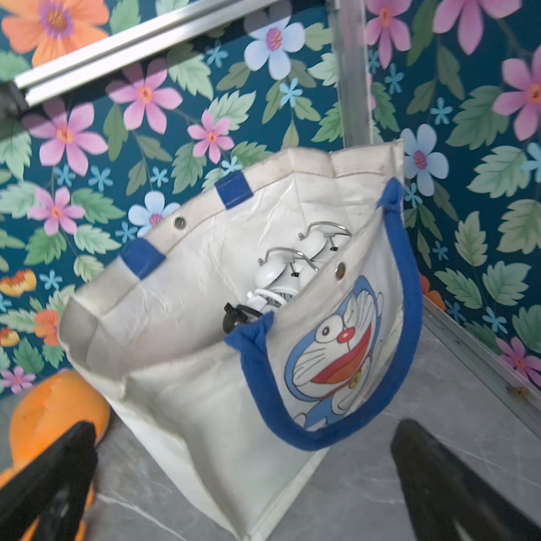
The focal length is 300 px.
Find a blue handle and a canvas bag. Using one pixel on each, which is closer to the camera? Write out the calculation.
Blue handle: pixel (245, 339), depth ≈ 17.0 cm
Canvas bag: pixel (209, 399), depth ≈ 20.4 cm
Compare the depths: 17.0 < 20.4
Answer: blue handle
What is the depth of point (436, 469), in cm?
7.5
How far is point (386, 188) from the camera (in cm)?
24.0
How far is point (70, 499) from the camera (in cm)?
7.9
